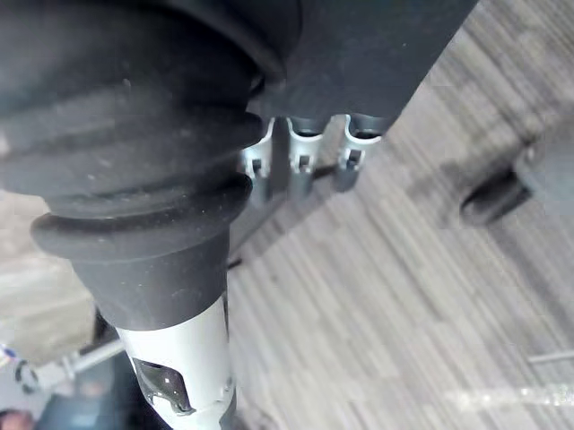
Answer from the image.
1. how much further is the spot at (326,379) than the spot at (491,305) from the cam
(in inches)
Approx. 19.8 inches.
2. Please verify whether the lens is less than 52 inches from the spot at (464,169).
Yes.
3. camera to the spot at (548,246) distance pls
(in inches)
Approx. 18.8 inches.
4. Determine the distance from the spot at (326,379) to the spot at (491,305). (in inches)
Approx. 28.5 inches.
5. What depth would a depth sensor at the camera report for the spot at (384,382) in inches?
Approx. 33.3 inches.
